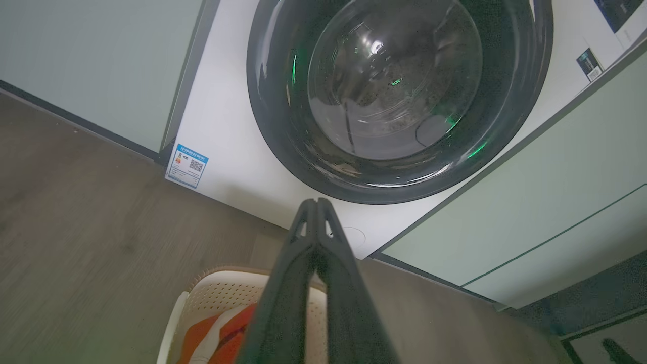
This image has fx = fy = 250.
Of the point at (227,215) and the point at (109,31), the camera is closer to the point at (109,31).
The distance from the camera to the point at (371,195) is 0.544m.
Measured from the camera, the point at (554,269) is 0.852m away.
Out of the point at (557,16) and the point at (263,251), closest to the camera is the point at (557,16).
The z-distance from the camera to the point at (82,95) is 0.471m.
